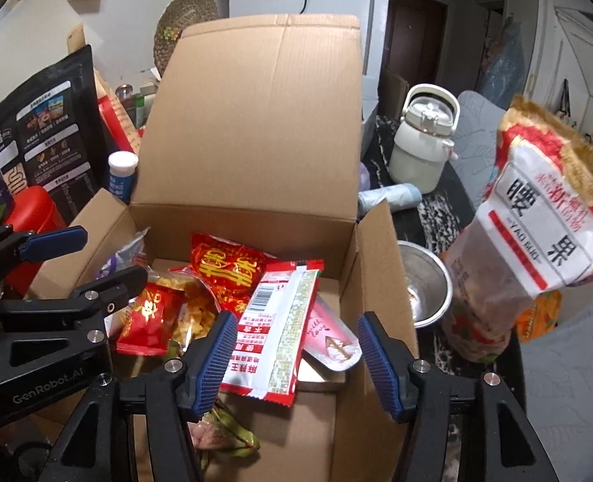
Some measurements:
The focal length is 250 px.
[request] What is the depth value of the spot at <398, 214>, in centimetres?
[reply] The camera is 36.7 centimeters from the spot at <398, 214>.
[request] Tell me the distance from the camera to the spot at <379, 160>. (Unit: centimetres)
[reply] Somewhere near 49.1 centimeters.
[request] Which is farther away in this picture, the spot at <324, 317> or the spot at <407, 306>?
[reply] The spot at <324, 317> is deeper.
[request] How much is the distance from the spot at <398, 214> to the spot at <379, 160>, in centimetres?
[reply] approx 17.9 centimeters
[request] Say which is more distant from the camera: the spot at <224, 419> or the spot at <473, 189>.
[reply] I'd go with the spot at <473, 189>.
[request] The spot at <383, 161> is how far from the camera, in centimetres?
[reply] I'd say 49.0 centimeters.
